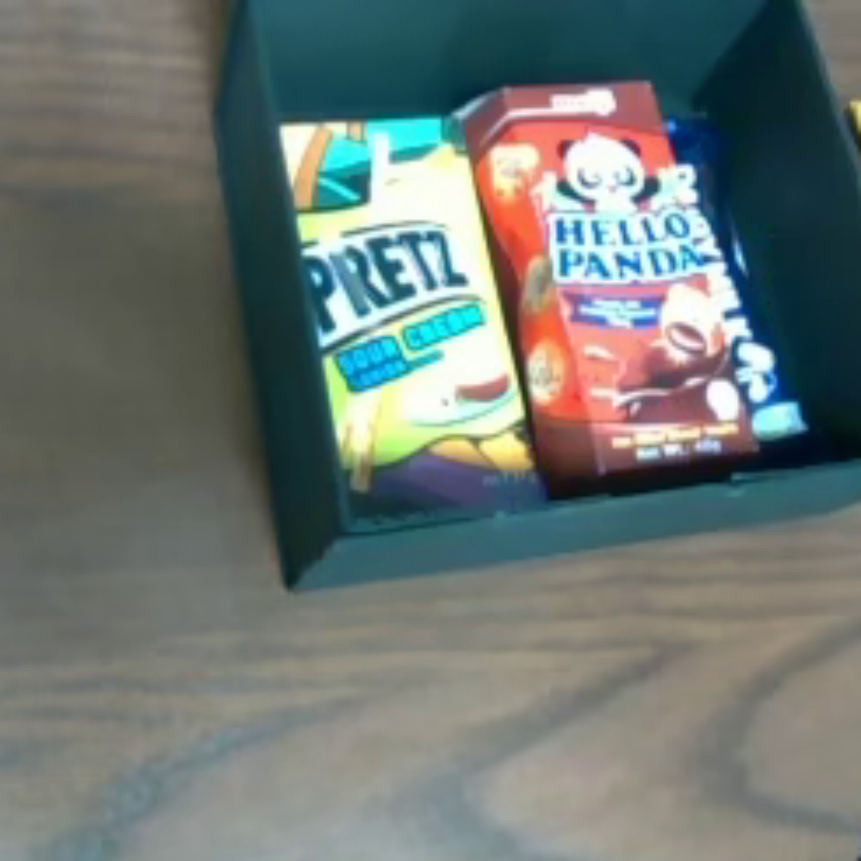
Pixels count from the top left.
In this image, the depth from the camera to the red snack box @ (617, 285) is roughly 37.3 cm.
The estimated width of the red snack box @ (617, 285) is 7.5 cm.
